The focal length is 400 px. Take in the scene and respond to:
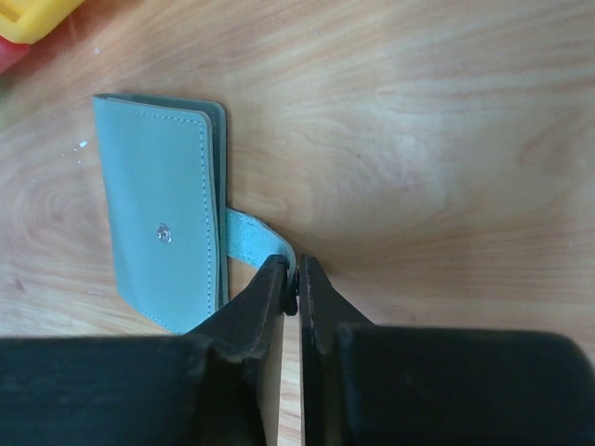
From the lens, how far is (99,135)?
189mm

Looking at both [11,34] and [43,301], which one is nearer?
[11,34]

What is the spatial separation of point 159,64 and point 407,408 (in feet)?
0.571

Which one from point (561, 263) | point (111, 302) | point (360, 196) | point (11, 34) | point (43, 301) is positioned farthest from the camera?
point (43, 301)

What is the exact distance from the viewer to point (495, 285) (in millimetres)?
116

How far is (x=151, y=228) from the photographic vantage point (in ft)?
0.608

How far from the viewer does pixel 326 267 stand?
14.8 centimetres

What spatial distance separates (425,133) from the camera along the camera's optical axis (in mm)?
115

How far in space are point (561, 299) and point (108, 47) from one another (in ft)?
0.675

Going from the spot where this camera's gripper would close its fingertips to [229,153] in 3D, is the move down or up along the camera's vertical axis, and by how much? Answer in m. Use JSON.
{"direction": "up", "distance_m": 0.045}

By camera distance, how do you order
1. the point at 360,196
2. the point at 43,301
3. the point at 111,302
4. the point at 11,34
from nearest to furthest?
1. the point at 360,196
2. the point at 11,34
3. the point at 111,302
4. the point at 43,301

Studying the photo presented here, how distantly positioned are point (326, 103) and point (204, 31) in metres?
0.060

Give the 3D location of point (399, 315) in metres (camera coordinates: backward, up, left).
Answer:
(-0.137, -0.031, -0.035)

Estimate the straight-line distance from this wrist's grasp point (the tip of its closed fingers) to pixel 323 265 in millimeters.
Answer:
18

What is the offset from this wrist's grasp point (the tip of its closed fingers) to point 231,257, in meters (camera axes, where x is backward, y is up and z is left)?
(-0.025, 0.002, 0.021)

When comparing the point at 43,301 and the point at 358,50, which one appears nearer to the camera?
the point at 358,50

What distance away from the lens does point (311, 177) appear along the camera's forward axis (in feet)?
0.463

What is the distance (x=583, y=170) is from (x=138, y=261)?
18.5cm

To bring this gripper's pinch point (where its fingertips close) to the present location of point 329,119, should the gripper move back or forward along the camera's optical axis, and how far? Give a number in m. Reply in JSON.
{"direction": "back", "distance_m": 0.018}

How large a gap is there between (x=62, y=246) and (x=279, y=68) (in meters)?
0.216

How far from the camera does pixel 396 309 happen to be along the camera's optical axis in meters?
0.137

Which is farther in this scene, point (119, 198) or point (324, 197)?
point (119, 198)

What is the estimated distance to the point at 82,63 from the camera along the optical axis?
7.87 inches

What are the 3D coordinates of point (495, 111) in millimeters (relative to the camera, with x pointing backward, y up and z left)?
(-104, 29, -52)

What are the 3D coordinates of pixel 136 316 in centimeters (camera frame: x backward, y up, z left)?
(-24.0, -5.7, 9.8)

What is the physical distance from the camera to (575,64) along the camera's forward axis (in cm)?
9.2

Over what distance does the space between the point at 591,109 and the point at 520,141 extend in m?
0.016
